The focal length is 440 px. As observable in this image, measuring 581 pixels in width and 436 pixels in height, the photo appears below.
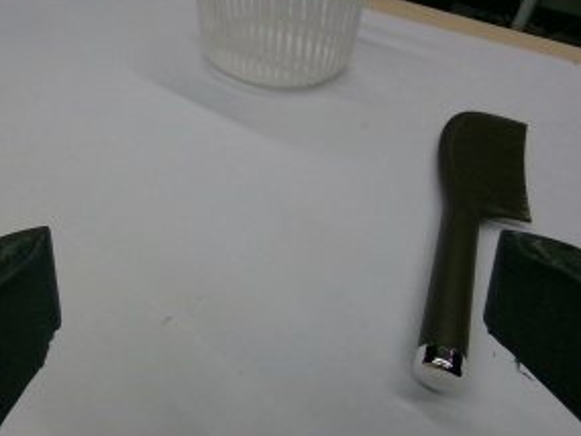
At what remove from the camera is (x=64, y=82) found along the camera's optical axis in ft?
1.09

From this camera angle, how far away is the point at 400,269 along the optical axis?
0.23m

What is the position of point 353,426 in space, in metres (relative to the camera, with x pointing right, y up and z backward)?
(0.024, -0.082, -0.177)

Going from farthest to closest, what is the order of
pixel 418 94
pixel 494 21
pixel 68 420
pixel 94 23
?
pixel 494 21 > pixel 94 23 > pixel 418 94 > pixel 68 420

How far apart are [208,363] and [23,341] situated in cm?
12.9

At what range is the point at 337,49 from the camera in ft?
1.09

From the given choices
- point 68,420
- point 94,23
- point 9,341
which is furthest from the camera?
point 94,23

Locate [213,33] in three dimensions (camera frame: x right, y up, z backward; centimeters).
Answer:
(-6.0, 14.2, -33.5)

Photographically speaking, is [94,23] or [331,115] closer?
[331,115]

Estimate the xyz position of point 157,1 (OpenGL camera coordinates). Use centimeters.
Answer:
(-14.0, 23.0, -45.2)

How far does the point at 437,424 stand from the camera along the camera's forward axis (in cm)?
18.2

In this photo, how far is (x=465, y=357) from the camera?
0.18 metres

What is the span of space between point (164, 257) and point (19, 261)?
0.16 meters

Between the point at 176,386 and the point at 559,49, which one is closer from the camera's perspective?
the point at 176,386

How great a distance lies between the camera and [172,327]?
19.8 cm

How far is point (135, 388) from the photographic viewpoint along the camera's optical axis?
0.584 ft

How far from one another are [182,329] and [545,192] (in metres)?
0.23

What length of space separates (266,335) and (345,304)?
41mm

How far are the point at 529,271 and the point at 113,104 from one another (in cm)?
30.6

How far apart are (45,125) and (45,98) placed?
0.119ft

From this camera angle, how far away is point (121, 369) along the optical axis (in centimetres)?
18.2

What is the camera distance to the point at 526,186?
28.4cm
